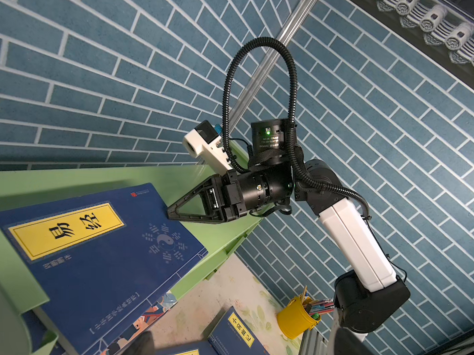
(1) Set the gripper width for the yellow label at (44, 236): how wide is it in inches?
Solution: approximately 1.2 inches
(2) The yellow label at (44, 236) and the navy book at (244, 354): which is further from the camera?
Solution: the navy book
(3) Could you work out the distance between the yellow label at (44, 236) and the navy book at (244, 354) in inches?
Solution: approximately 21.5 inches
